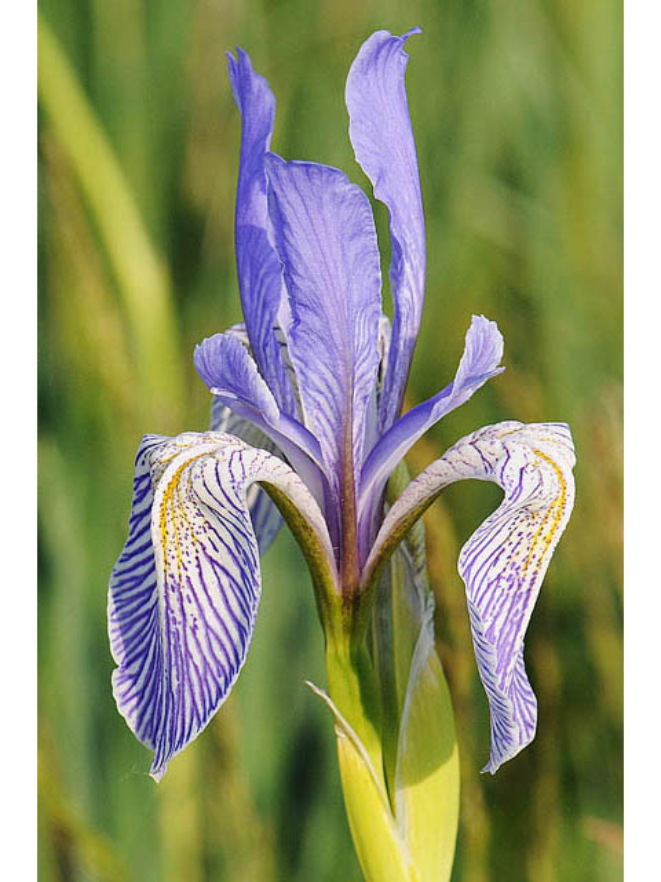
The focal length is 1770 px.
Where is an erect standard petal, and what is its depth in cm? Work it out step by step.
Position in the image: (393, 190)
Edges: (379, 31), (390, 425)
Size in pixels = √((390 - 379)² + (425 - 31)²) = 394 px
True size ≈ 5.8 cm
Distance from the camera = focal length · true size / size in pixels = 1770 · 5.8 / 394 = 26.1 cm
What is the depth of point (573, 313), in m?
0.317
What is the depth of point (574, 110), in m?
0.314
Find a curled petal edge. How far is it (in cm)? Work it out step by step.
Position in the image: (499, 554)
Edges: (493, 772), (499, 425)
Size in pixels = √((499 - 493)² + (772 - 425)²) = 347 px
True size ≈ 4.9 cm
Distance from the camera = focal length · true size / size in pixels = 1770 · 4.9 / 347 = 25.0 cm
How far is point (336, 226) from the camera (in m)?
0.252
